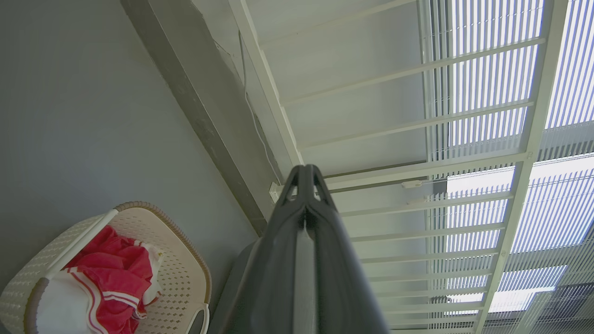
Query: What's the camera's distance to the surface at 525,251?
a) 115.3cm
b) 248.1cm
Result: a
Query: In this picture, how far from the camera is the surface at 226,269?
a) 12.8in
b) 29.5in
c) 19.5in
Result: b
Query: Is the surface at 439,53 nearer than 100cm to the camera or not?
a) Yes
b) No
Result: a
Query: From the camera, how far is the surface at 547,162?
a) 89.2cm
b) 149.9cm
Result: a
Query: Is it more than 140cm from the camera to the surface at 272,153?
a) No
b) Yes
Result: a
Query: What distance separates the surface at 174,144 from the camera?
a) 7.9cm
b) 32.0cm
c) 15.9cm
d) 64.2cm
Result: d
